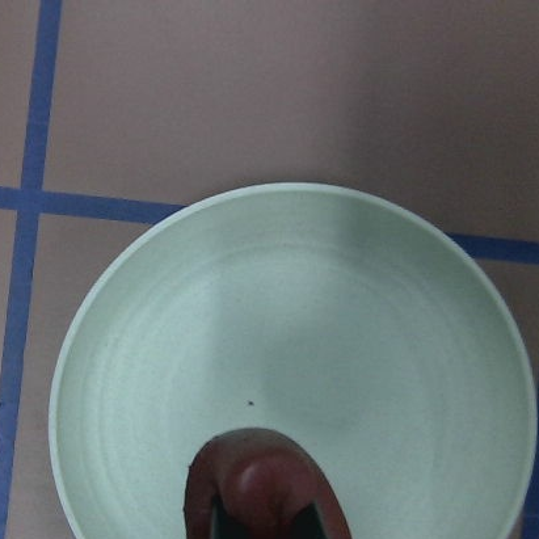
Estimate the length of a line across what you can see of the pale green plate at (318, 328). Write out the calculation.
Actual size ≈ 19.6 cm
Opposite edges: (51, 391), (535, 394)
Size in pixels = sqrt((535 - 51)^2 + (394 - 391)^2) = 484 px
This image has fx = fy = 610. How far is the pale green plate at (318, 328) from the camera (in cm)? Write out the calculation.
Distance = focal length * actual size / size in pixels = 610 * 19.6 / 484 = 24.7 cm
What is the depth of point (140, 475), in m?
0.268
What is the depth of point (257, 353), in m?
0.268
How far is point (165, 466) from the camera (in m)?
0.269
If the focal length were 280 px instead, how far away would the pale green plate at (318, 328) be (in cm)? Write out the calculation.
Distance = focal length * actual size / size in pixels = 280 * 19.6 / 484 = 11.3 cm
